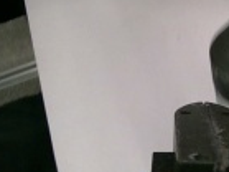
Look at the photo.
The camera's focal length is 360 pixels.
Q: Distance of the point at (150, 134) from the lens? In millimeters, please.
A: 205mm.
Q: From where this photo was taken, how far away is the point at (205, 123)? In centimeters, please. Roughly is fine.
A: 9cm.
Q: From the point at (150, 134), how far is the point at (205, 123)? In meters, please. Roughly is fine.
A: 0.11m.
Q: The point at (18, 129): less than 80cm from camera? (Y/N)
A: Y.
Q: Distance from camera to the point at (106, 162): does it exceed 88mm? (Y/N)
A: Y.
